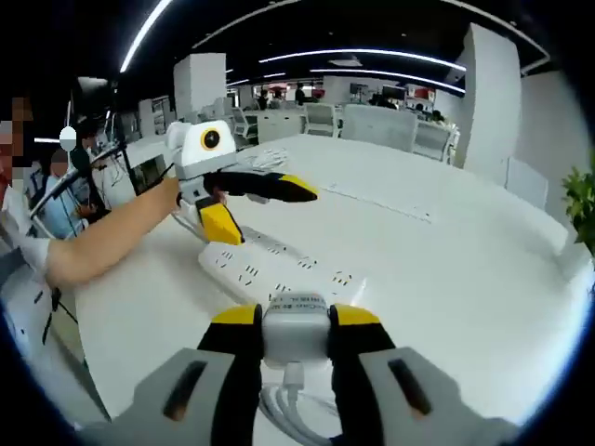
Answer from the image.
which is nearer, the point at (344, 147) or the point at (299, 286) The point at (299, 286)
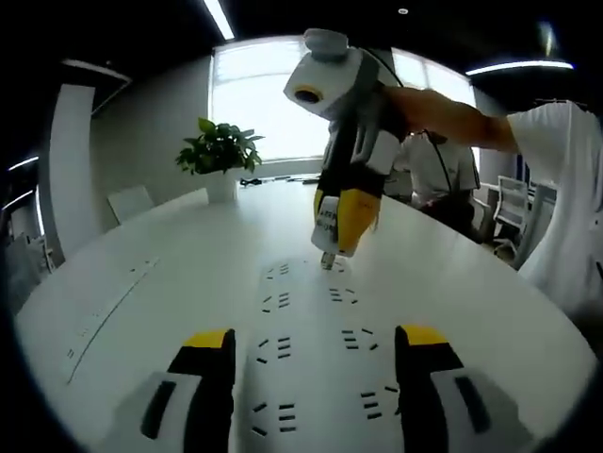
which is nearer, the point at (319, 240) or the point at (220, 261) The point at (319, 240)
